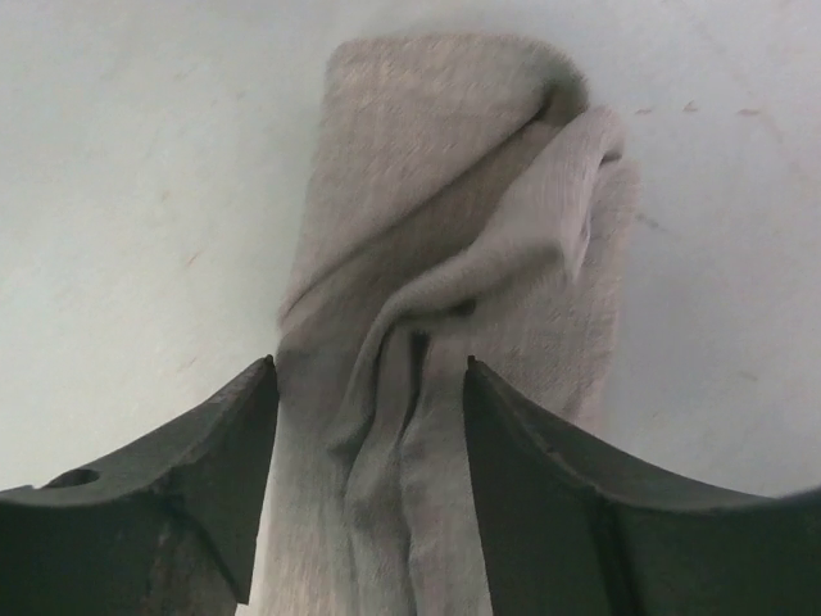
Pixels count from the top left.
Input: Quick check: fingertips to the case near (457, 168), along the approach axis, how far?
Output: 3.2 cm or so.
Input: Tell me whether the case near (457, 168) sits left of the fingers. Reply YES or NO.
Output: NO
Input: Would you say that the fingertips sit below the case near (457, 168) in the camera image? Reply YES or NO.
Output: YES.
